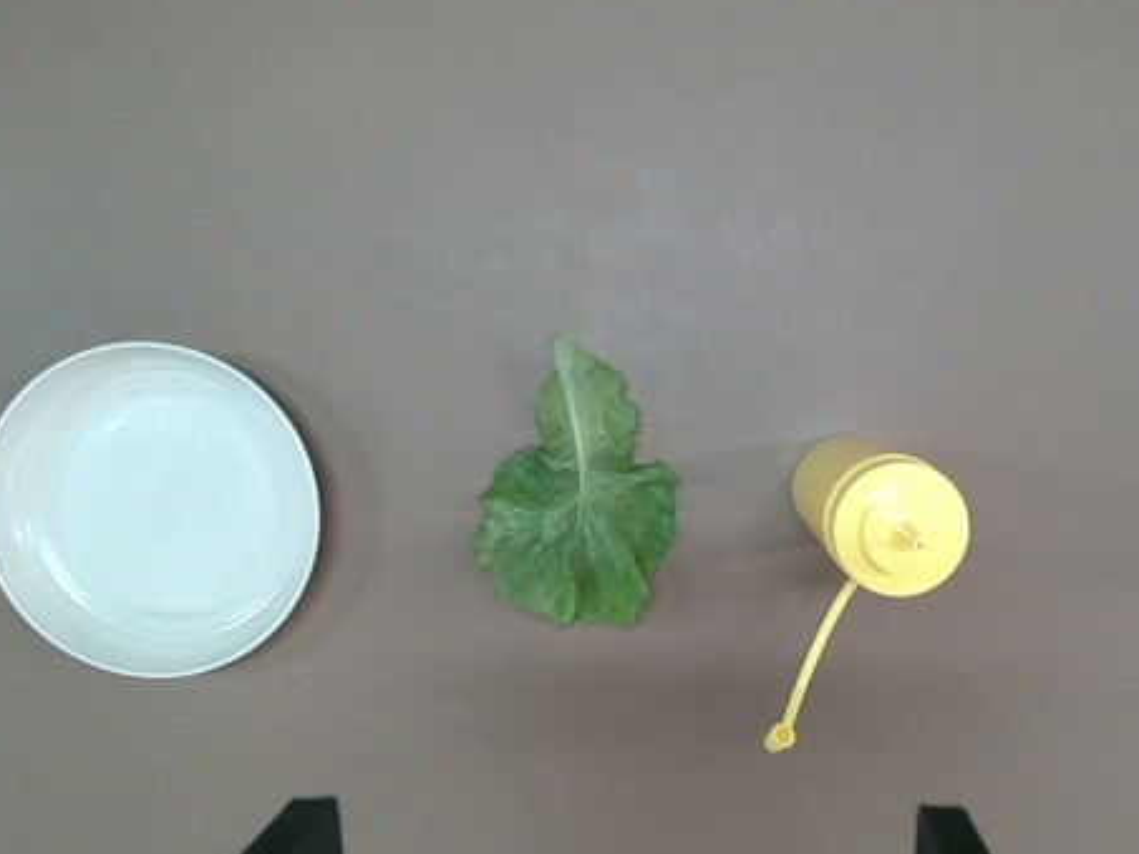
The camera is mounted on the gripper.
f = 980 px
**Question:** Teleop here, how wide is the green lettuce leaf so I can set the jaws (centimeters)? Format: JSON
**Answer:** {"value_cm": 11.0}

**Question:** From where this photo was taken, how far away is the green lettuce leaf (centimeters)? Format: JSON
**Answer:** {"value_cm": 58.1}

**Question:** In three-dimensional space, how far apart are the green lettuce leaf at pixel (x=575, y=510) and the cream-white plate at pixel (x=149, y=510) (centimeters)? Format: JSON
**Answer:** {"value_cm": 25.8}

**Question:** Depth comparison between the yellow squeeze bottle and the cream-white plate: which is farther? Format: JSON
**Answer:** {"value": "cream-white plate"}

